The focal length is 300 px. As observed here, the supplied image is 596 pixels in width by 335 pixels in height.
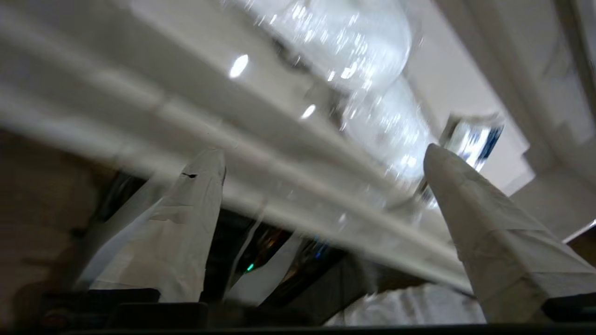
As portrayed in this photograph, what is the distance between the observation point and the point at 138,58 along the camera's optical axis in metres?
0.355

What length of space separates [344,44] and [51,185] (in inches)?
36.58

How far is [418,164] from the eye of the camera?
0.574 meters

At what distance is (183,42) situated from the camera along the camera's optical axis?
0.361 meters

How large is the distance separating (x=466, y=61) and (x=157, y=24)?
1.519 ft

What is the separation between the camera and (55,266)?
3.348 ft

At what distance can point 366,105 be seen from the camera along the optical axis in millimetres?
444

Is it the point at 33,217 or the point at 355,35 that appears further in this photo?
the point at 33,217

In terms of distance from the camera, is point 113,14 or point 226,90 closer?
point 113,14

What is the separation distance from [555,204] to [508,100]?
0.325 m

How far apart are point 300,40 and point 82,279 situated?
76.5cm

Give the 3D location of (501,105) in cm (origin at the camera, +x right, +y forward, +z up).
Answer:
(39.4, 58.4, 13.0)

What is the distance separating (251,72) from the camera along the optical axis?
408 millimetres

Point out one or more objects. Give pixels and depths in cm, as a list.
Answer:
- blurred slippers (372, 46): 36.6 cm

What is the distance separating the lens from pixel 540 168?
75.5 cm

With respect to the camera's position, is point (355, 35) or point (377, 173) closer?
point (355, 35)

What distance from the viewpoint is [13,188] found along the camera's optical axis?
830 mm

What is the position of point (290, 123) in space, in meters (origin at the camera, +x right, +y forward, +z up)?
(-0.013, 0.472, 0.076)
